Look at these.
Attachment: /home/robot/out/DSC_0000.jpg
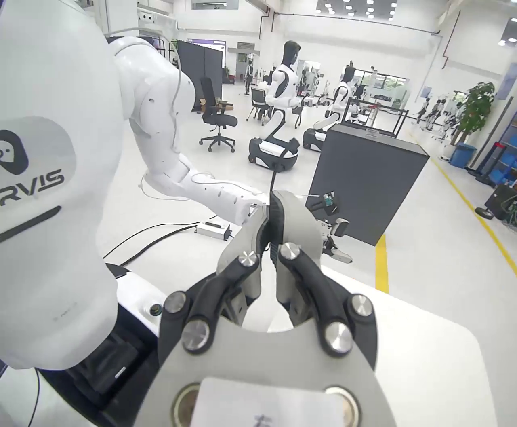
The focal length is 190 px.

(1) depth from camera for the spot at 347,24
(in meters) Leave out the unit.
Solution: 4.56
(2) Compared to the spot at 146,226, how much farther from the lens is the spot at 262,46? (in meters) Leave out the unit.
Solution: 3.55
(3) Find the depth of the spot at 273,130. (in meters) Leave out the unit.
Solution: 2.42
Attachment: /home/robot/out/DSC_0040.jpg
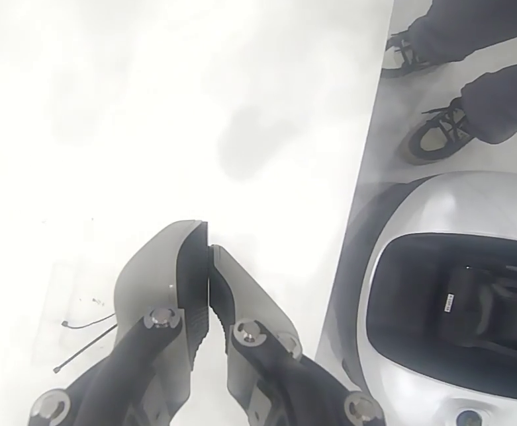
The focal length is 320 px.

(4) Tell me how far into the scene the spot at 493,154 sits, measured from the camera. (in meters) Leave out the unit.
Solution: 1.09
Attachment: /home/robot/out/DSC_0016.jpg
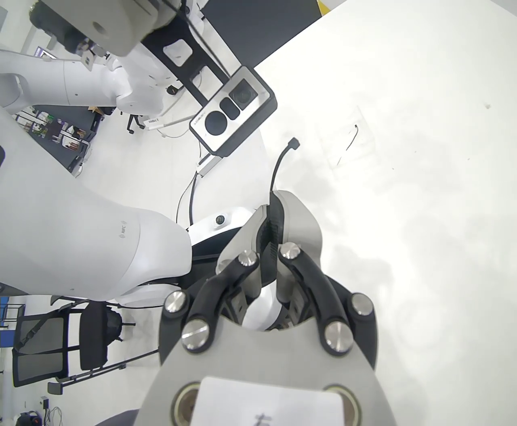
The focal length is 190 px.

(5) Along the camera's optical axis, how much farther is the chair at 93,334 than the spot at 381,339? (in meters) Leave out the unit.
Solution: 0.95
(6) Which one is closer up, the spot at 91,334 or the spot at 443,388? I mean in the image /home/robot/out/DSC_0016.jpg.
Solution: spot at 443,388
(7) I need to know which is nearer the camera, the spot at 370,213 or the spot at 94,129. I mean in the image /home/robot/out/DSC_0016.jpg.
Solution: spot at 370,213
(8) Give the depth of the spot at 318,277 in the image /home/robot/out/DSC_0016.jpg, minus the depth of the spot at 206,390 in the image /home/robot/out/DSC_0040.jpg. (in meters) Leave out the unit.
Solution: -0.20
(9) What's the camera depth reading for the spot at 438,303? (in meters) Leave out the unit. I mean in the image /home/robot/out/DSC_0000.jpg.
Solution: 1.44
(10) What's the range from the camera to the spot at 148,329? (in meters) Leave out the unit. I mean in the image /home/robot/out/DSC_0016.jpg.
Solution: 1.57
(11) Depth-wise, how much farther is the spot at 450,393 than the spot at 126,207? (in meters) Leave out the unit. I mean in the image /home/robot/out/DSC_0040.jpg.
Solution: 0.34
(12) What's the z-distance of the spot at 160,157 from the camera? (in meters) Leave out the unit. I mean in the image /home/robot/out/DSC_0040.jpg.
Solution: 0.29
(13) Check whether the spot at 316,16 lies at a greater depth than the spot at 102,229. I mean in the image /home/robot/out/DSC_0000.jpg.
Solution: Yes.
